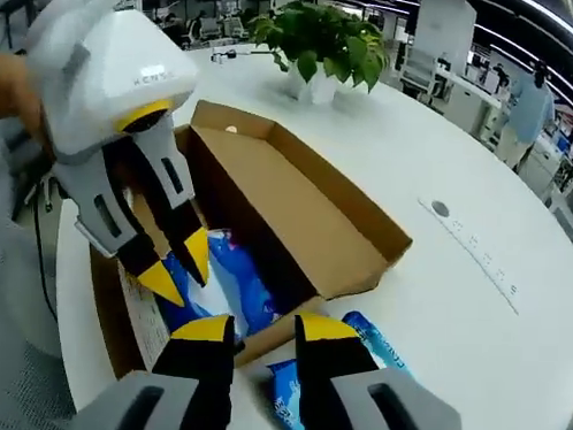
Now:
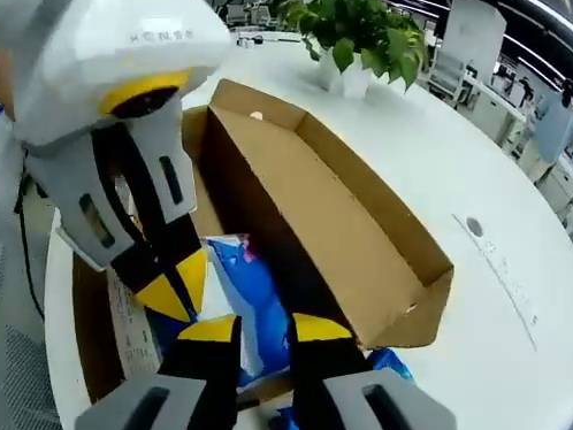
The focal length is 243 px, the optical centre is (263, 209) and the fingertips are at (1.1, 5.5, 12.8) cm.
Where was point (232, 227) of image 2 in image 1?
[215, 223]
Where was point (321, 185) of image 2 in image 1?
[290, 183]
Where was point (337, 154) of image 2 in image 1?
[303, 156]
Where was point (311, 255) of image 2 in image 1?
[285, 245]
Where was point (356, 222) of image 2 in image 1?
[321, 211]
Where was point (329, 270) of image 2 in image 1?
[300, 255]
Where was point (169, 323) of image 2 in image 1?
[167, 303]
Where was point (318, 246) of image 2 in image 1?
[289, 235]
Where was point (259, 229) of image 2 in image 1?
[238, 224]
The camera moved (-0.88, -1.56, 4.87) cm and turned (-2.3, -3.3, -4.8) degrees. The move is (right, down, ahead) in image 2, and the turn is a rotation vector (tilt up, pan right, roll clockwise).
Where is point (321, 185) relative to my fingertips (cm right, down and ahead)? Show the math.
In image 1: (290, 183)
Lens distortion: too large to triangulate
Estimated depth ≈ 25.3 cm
Right of the camera ≈ 6.2 cm
Down from the camera ≈ -2.6 cm
Offset = (right, down, depth) − fingertips = (6.2, -2.6, 25.3) − (1.1, 5.5, 12.8) = (5.1, -8.1, 12.5) cm
Is that point where the fingertips would close? no
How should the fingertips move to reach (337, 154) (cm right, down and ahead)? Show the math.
In image 1: (303, 156)
Lens distortion: too large to triangulate
Estimated depth ≈ 30.5 cm
Right of the camera ≈ 9.8 cm
Down from the camera ≈ -7.3 cm
Offset = (right, down, depth) − fingertips = (9.8, -7.3, 30.5) − (1.1, 5.5, 12.8) = (8.7, -12.8, 17.7) cm
Is that point where the fingertips would close? no
